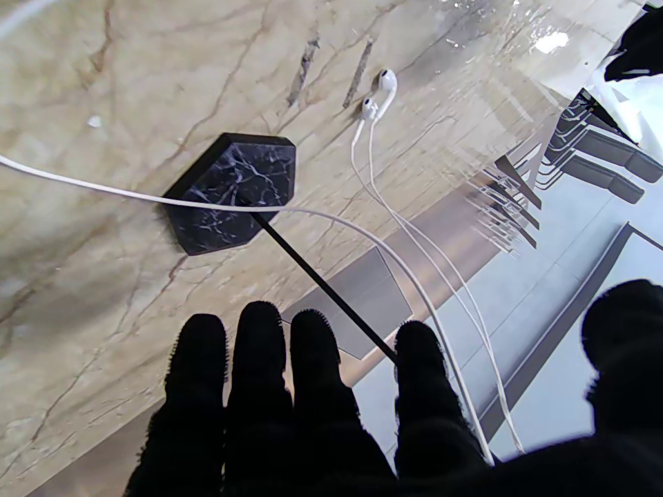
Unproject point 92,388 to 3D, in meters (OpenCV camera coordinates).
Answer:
(-0.192, 0.113, 0.304)

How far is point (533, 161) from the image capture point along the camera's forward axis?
995 millimetres

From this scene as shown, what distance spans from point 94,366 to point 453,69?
15.48 inches

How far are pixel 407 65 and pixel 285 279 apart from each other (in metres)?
0.249

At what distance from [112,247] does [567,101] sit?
954 mm

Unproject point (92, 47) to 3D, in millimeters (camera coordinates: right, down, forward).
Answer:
(-88, -74, 139)

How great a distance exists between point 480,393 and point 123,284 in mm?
507

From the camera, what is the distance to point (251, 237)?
0.279 metres

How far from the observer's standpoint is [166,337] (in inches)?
12.99

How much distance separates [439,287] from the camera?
636mm

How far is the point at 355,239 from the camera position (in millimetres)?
494

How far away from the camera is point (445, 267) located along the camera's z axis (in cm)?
66.2

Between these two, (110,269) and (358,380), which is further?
(358,380)

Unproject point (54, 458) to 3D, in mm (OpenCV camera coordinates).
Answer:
(-253, 192, 343)

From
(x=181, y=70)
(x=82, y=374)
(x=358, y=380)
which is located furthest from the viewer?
(x=358, y=380)

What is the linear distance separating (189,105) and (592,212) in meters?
1.022

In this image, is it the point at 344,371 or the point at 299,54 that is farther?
the point at 344,371

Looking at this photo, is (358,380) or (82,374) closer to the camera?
(82,374)

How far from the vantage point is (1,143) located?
140 mm

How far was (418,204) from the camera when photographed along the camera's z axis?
0.582 metres

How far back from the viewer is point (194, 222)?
0.225 m

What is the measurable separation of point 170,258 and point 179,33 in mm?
147

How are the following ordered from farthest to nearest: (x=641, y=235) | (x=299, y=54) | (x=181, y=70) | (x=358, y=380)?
(x=641, y=235)
(x=358, y=380)
(x=299, y=54)
(x=181, y=70)
